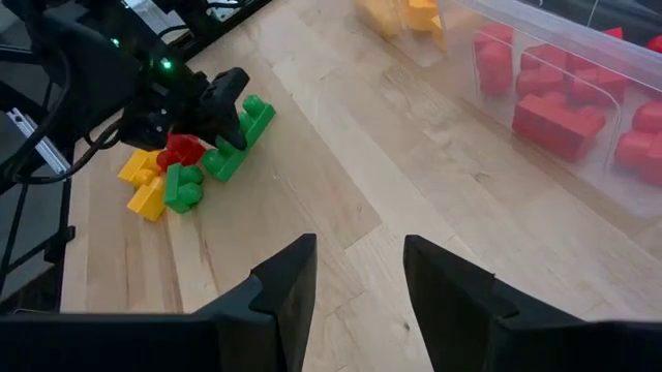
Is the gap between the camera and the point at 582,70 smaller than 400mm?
Yes.
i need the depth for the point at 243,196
425mm.
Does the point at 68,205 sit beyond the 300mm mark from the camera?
Yes.
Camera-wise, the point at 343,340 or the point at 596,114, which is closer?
The point at 596,114.
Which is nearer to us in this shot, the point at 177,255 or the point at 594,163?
The point at 594,163.
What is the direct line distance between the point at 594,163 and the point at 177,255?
440mm.
